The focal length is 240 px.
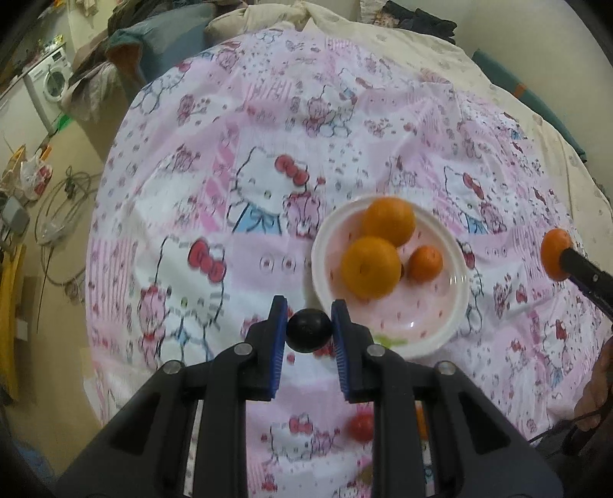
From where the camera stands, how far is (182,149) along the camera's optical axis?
0.855 feet

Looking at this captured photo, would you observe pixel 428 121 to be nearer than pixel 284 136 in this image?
No

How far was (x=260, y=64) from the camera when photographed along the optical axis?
0.373m

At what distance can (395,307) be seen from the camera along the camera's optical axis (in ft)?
0.817

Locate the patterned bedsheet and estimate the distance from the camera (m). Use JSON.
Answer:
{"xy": [214, 161], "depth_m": 0.273}

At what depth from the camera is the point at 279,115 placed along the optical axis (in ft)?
1.030

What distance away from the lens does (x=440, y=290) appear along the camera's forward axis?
0.259m

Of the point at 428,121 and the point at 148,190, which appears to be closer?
the point at 148,190

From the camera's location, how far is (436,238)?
0.281m

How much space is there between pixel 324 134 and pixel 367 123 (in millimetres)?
91

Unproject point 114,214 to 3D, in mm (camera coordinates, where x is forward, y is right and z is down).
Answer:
(228, -250, -41)

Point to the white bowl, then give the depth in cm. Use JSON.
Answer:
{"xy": [455, 306], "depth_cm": 23.5}

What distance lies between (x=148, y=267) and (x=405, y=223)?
0.905 feet

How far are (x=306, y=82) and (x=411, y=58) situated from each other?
70.2 centimetres

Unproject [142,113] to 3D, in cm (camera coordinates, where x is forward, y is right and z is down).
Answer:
(22.8, -22.9, -18.3)

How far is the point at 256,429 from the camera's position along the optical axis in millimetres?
161

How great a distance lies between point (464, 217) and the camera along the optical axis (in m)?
0.314

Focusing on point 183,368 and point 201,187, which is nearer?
point 183,368

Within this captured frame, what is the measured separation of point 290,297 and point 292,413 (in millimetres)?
116
